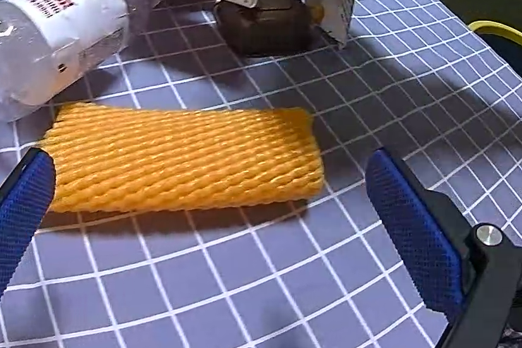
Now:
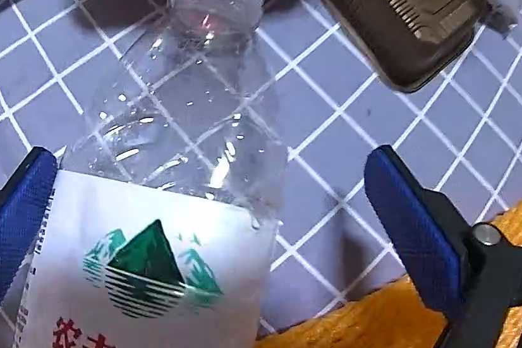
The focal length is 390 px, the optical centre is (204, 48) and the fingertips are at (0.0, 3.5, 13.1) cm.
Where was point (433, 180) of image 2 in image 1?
[235, 96]
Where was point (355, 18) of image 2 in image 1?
[222, 17]
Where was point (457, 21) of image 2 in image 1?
[274, 17]
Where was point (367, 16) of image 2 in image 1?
[227, 15]
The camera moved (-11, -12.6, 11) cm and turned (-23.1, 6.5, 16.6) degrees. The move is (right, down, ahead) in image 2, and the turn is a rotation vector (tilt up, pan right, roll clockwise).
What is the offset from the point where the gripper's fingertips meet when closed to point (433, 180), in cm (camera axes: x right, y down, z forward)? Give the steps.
In image 1: (235, 96)
Lens distortion: too large to triangulate
Depth ≈ 13.6 cm
Right of the camera ≈ 9.6 cm
Down from the camera ≈ 5.5 cm
Offset = (right, down, depth) − fingertips = (9.6, 5.5, 13.6) − (0.0, 3.5, 13.1) = (9.6, 2.0, 0.5) cm
Is that point where the fingertips would close? no
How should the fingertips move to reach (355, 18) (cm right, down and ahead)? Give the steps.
In image 1: (222, 17)
Lens distortion: small
With the camera's turn undone = (222, 17) rotated by (23.1, -6.5, -16.6) degrees = (141, -152)
Disparity in x = 141 − 355 = -214 px
Pixels from centre = 141 − 204 = -63 px
Depth = (focal length × move right − pixels from centre × move ahead) ÷ disparity = (390 × (-11) − (-63) × 11) ÷ (-214) = (-4290 − (-693)) ÷ (-214) = -3597 ÷ (-214) = 16.8 cm
Right of the camera ≈ 6.9 cm
Down from the camera ≈ -1.4 cm
Offset = (right, down, depth) − fingertips = (6.9, -1.4, 16.8) − (0.0, 3.5, 13.1) = (6.9, -4.9, 3.7) cm
Is that point where the fingertips would close? no
